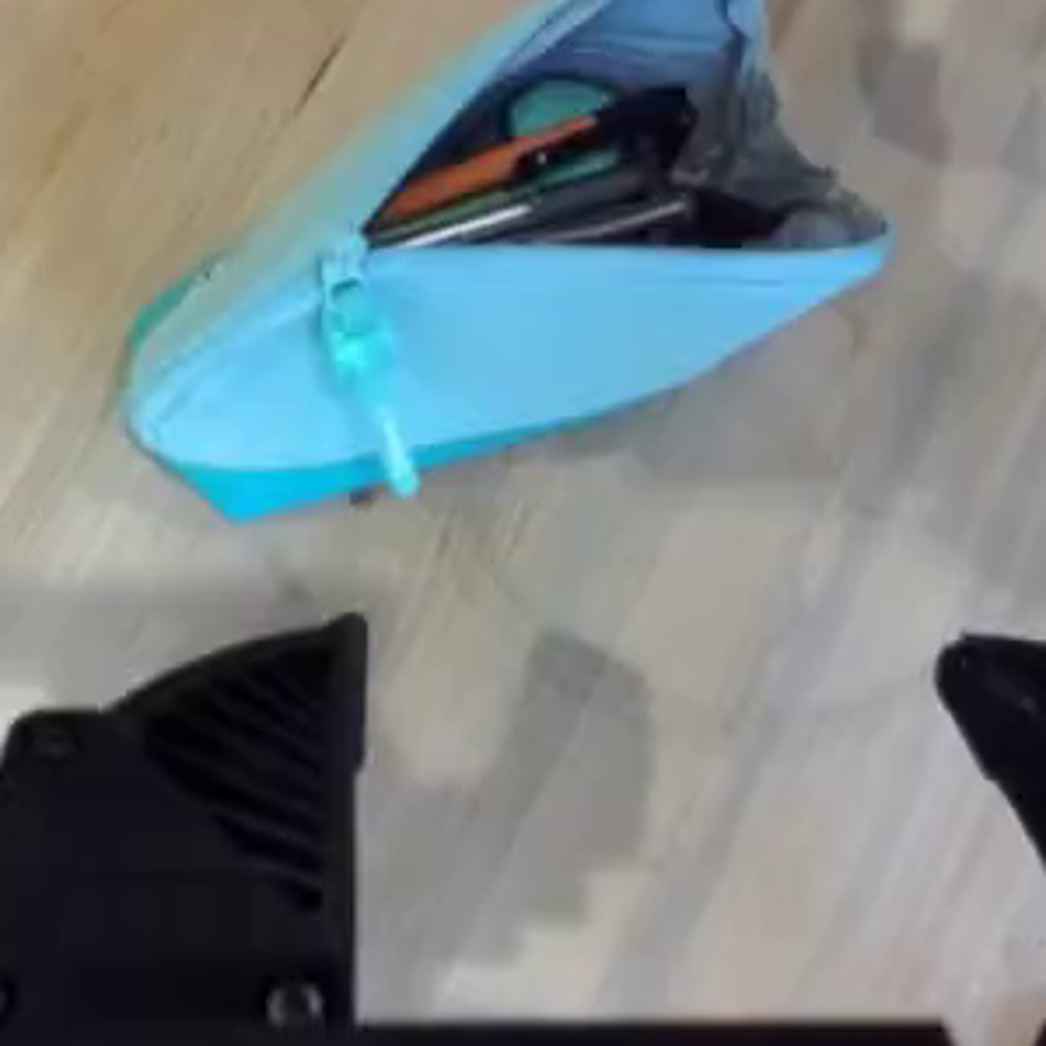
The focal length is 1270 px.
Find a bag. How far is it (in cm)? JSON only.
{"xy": [344, 365], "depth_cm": 34.6}
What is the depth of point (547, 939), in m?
0.415
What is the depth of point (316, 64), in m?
0.442
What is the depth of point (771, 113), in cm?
41.8
